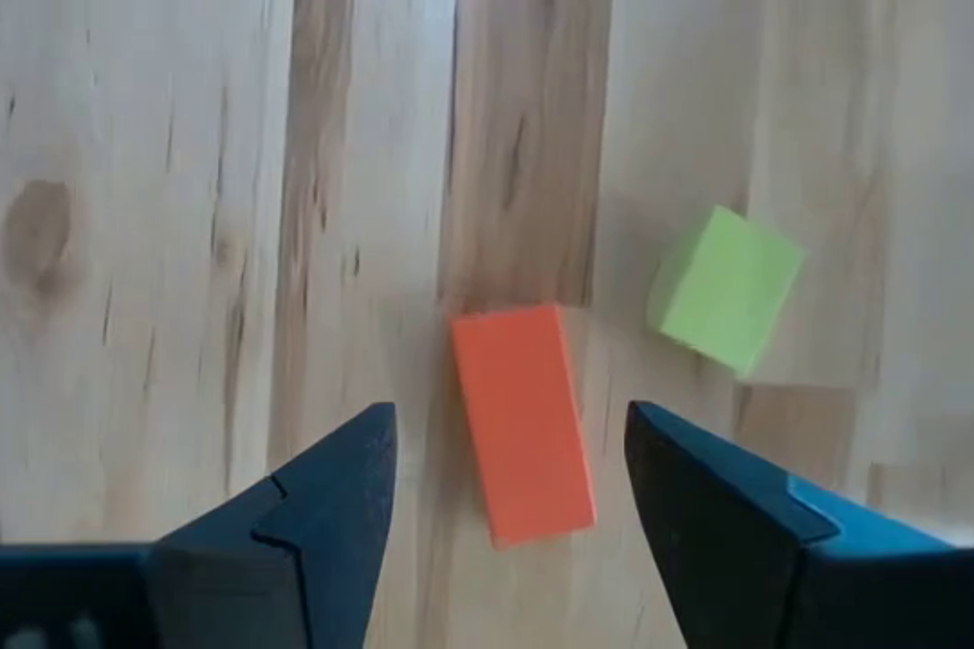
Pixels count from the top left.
Q1. Sweeping a sheet leftward across the whole view, which ends up covered last: the small green block at column 729, row 269 or the orange-red block at column 513, row 363?
A1. the orange-red block

Q2. If a scanner swept across the photo starting from its right edge, which would it reach first, the small green block at column 729, row 269 or the orange-red block at column 513, row 363?
A2. the small green block

